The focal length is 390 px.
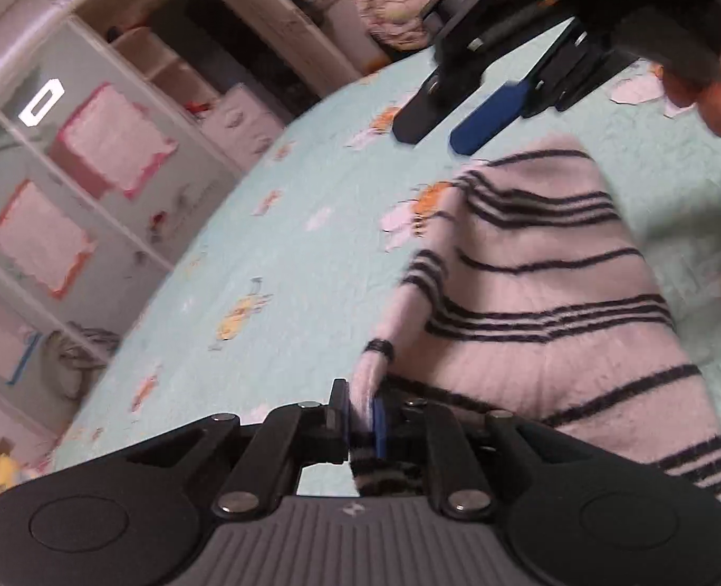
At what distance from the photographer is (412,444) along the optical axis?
99mm

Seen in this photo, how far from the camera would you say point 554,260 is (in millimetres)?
228

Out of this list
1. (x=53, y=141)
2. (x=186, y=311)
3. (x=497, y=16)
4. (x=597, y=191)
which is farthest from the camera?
(x=53, y=141)

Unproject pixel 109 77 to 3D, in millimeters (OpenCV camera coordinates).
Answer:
(-1451, -1254, 1677)

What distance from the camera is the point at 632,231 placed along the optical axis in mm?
224

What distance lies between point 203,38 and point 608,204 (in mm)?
4943

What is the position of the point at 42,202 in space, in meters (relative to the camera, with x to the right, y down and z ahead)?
(-1.806, -0.513, 1.647)

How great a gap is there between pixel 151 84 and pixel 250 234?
5.810 feet

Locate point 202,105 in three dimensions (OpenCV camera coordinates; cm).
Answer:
(-98.1, -117.1, 210.6)

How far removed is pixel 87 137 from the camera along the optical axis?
171.0 centimetres

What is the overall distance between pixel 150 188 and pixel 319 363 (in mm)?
2086

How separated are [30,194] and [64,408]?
1.316 metres

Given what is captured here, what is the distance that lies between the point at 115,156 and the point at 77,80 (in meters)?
0.569

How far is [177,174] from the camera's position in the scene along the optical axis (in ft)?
6.695

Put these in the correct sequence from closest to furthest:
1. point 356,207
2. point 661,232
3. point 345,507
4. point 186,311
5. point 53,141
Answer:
point 345,507, point 661,232, point 356,207, point 186,311, point 53,141

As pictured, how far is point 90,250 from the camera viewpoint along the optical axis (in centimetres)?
185.9

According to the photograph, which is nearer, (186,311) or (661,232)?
(661,232)

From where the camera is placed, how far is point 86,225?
1.822 meters

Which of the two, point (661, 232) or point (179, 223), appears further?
point (179, 223)

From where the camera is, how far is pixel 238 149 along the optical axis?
2192 millimetres

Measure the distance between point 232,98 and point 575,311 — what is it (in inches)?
95.28

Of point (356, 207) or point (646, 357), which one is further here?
point (356, 207)

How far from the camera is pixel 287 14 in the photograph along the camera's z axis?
6.856 ft
